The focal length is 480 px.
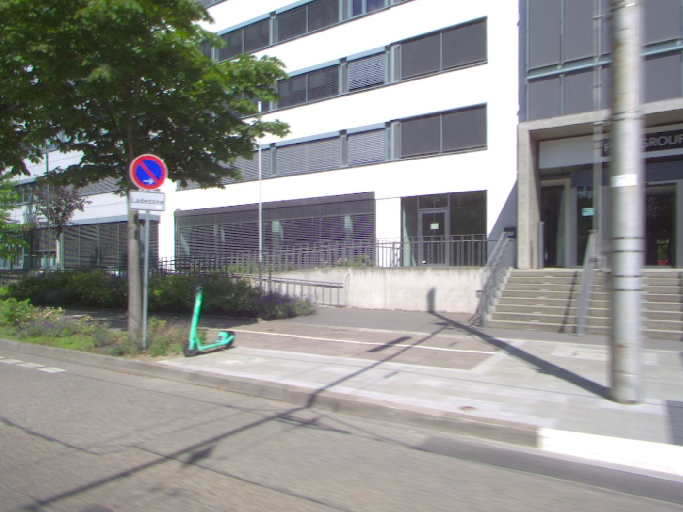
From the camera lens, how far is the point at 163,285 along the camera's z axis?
630 inches

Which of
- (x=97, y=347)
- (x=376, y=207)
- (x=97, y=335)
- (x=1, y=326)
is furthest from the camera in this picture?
(x=376, y=207)

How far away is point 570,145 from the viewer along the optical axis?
5.41 meters

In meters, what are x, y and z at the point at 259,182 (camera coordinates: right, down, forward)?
(-4.08, -3.50, 23.72)

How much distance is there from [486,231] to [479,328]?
7.52 m

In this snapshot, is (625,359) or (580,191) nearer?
(580,191)

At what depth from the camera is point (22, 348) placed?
9.65 m

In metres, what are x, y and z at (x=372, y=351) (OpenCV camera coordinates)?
(0.55, 1.61, 8.30)

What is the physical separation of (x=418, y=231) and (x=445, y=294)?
8864mm

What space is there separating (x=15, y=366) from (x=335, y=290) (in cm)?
986

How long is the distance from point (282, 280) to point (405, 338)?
8527 millimetres

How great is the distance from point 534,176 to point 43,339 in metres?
14.8

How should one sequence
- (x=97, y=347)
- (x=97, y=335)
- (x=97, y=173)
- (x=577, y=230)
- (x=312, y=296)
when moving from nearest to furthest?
(x=577, y=230)
(x=97, y=347)
(x=97, y=335)
(x=97, y=173)
(x=312, y=296)

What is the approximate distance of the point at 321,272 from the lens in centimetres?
1640

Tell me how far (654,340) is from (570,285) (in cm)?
517

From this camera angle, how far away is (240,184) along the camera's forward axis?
80.2 feet

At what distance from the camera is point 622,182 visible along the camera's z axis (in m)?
13.9

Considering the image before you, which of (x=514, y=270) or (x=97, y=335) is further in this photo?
(x=514, y=270)

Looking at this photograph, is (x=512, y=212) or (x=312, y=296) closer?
(x=512, y=212)

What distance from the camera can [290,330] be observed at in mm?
10854

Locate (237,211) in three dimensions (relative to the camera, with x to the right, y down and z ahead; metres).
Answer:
(-5.29, -2.19, 24.38)

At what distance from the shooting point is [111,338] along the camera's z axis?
28.5ft

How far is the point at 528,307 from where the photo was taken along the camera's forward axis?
10968mm
